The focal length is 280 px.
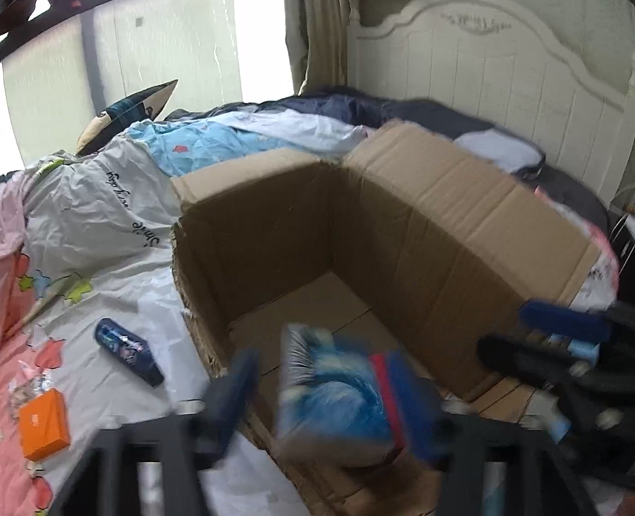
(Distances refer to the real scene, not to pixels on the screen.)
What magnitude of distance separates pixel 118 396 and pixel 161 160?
0.456 metres

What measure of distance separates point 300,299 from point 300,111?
1.966ft

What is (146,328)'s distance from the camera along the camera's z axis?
258mm

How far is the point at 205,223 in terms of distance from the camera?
226 millimetres

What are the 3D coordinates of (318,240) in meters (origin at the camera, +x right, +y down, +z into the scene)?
(0.001, -0.020, 0.326)

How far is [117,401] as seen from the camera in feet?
0.753

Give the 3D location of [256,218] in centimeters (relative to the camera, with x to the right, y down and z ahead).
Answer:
(-5.7, -3.8, 25.9)

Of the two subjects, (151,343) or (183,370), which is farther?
(151,343)

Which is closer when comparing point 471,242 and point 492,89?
point 471,242

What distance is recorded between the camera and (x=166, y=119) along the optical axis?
0.822m

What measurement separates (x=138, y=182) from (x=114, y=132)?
369mm

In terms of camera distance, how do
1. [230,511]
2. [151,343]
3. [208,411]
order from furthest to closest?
1. [151,343]
2. [230,511]
3. [208,411]

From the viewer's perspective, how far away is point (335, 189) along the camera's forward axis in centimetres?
28.8

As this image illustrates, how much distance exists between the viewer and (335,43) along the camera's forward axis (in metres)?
1.212

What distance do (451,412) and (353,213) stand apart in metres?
0.236

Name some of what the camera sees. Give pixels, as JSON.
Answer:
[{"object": "blue painted box", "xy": [332, 393]}]

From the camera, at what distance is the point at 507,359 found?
0.087 m

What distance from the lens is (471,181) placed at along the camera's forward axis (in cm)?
19.3
